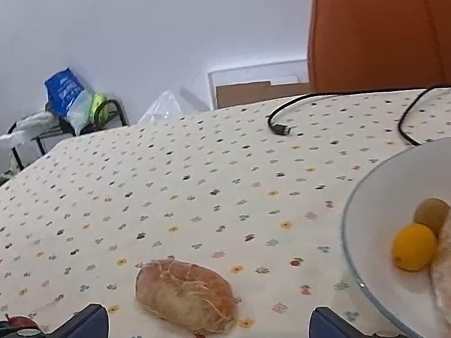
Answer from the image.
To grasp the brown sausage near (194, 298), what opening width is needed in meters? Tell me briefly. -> 0.04 m
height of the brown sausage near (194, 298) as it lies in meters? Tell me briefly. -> It stands 0.02 m high.
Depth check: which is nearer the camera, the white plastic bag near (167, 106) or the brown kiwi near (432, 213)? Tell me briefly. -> The brown kiwi, by the look of it.
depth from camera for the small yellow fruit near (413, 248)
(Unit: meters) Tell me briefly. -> 0.20 m from the camera.
